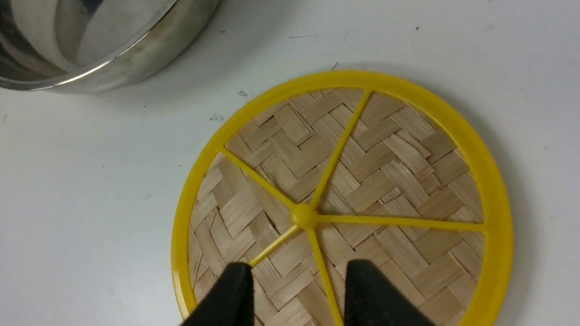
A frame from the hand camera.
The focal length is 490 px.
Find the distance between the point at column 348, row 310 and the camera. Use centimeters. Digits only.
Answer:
10.9
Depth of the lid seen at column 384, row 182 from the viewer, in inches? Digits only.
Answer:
12.1
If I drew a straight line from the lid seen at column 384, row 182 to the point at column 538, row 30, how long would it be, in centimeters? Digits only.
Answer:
13.7
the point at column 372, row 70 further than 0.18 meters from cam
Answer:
Yes
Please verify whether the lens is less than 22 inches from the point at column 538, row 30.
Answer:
Yes
